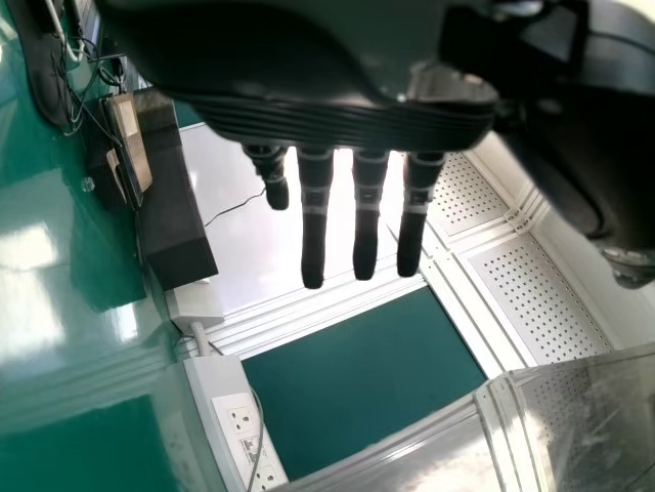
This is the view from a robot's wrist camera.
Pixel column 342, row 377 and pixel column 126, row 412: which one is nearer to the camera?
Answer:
pixel column 126, row 412
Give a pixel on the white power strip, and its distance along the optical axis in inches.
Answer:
column 212, row 384, 25 inches
